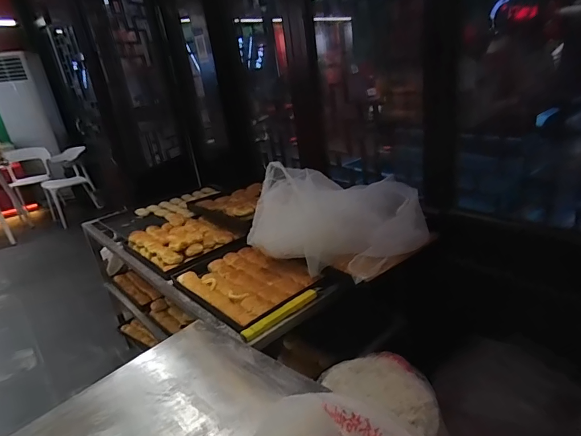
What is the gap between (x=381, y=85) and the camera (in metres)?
1.39

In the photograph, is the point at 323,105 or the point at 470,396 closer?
the point at 470,396

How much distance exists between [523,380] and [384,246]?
1.661ft

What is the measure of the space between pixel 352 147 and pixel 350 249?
22.03 inches

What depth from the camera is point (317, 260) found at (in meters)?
1.12

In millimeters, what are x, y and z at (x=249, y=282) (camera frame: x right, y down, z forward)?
(-120, 195, 1174)

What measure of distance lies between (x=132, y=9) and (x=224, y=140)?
0.88 meters

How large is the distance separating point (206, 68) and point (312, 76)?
2.403 feet

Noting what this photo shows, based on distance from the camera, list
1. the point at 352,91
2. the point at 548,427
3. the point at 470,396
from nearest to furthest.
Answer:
the point at 548,427
the point at 470,396
the point at 352,91

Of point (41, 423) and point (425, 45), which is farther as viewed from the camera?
point (425, 45)

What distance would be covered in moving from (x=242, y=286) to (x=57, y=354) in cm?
161.3

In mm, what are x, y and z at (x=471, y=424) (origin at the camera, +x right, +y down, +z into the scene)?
(478, 545, 961)

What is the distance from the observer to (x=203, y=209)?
1790 mm

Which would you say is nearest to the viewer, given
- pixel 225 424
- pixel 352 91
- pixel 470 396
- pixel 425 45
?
pixel 225 424

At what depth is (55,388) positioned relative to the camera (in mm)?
2011

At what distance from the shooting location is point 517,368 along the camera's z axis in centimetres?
99.1

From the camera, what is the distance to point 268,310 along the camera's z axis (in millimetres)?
1030

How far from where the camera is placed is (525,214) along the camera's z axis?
3.447 ft

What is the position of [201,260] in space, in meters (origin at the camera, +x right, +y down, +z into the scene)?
(-0.302, 0.147, 1.384)

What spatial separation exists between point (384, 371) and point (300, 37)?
4.019ft

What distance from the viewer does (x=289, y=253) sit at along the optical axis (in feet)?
3.83

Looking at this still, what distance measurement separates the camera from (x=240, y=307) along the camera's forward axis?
1.07 meters

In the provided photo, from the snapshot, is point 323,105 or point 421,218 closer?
point 421,218
